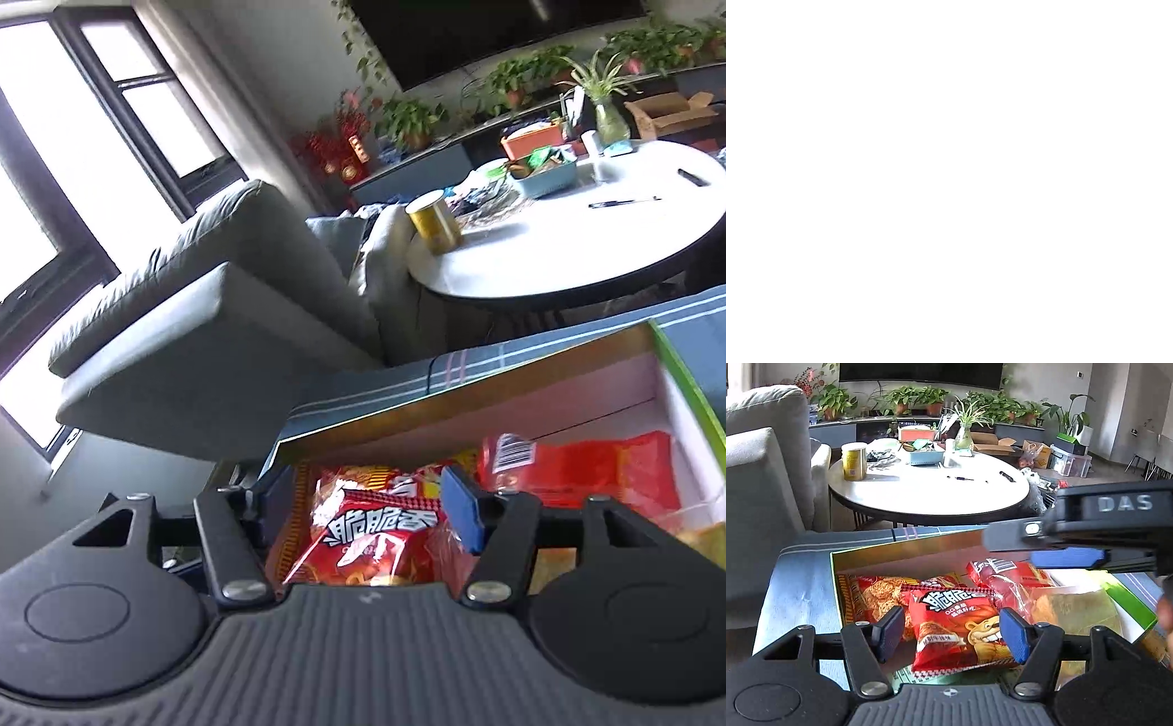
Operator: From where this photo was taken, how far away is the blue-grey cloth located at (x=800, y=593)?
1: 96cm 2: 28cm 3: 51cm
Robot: 2
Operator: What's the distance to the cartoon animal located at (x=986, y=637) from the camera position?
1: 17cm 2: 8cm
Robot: 1
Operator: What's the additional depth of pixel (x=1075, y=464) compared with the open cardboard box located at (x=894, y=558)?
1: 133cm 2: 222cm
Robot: 2
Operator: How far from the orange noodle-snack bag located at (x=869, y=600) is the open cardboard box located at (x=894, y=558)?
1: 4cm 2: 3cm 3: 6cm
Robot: 3
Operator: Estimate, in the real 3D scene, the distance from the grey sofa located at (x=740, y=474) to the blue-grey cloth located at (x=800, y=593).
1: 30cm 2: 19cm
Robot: 2
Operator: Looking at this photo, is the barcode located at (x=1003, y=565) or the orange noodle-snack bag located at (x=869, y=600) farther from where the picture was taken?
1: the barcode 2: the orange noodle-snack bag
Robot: 1
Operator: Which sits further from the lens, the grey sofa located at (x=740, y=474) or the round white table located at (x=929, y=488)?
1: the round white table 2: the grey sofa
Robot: 1
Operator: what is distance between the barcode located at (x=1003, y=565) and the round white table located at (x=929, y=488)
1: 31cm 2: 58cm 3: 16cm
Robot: 2
